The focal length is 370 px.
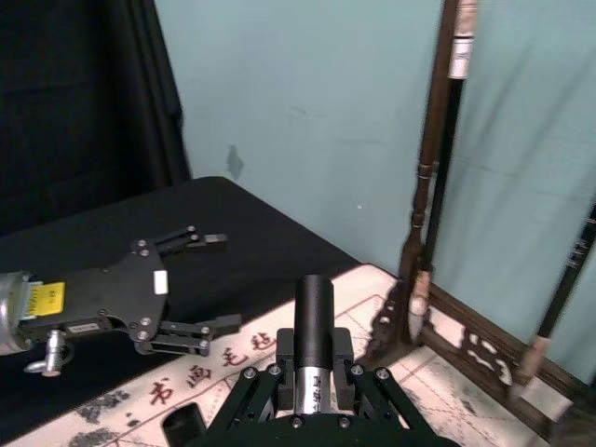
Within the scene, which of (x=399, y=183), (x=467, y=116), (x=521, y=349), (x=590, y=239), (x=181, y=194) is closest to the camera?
(x=590, y=239)

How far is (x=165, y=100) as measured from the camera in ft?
2.755

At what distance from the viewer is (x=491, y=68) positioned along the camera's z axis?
294 mm

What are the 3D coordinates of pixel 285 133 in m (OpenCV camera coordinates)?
(-0.016, -0.136, 0.555)

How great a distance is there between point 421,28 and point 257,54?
28.3 centimetres

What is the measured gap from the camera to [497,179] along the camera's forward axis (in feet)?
1.048

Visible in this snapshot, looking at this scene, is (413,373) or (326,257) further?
(326,257)

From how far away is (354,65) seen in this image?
408mm

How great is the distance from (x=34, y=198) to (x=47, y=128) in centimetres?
15.2

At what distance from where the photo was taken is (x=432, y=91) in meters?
0.230

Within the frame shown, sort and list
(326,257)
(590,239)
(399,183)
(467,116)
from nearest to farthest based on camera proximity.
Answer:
(590,239), (467,116), (399,183), (326,257)

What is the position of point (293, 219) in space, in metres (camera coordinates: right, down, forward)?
(-0.003, -0.007, 0.611)

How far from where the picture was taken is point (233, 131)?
68.4 centimetres

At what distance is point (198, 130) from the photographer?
2.672ft

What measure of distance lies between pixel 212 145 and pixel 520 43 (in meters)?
0.612

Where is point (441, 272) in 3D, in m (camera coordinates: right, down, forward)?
(0.162, 0.054, 0.406)

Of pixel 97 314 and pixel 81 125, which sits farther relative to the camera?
pixel 81 125

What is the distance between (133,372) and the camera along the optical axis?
358mm

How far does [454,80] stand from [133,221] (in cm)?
57.1

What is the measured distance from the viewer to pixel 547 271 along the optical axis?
0.313 metres

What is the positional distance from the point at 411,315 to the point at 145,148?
30.28 inches

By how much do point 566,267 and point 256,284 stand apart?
13.45 inches
